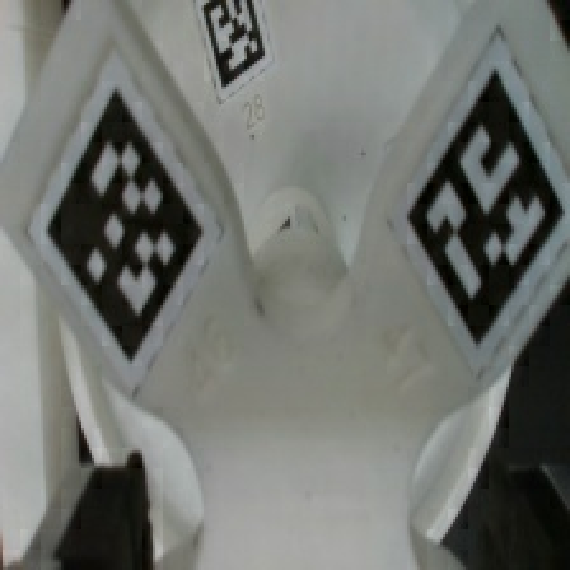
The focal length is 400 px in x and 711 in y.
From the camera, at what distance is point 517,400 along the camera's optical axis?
201 mm

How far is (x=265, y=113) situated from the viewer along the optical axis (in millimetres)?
172

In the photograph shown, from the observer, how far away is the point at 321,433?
75 mm

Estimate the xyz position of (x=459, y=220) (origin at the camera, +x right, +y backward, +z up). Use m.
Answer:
(0.030, -0.070, 0.006)

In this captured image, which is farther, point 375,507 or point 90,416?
point 90,416

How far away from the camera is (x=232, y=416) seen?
7.5 centimetres

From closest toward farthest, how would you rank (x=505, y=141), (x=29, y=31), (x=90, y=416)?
(x=505, y=141)
(x=29, y=31)
(x=90, y=416)

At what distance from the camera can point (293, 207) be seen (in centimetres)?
16.8

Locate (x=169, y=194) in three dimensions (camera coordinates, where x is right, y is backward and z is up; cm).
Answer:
(-2.0, -6.9, 0.8)

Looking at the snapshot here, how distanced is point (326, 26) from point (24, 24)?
0.114 metres

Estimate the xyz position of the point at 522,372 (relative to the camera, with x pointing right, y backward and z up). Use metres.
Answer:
(0.115, -0.199, -0.026)

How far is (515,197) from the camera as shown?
70 mm

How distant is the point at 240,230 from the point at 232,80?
0.350ft

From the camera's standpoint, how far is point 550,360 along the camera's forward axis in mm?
198

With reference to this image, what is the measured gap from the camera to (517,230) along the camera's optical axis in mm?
70

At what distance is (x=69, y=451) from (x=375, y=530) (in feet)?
0.533

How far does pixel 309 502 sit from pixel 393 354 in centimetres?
2.3

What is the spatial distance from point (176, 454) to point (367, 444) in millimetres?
141

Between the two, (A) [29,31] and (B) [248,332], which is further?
(A) [29,31]

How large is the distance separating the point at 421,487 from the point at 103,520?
0.166m

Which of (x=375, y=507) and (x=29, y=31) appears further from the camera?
(x=29, y=31)

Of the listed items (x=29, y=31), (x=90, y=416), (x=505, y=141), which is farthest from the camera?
(x=90, y=416)

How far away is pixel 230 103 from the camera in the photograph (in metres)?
0.171
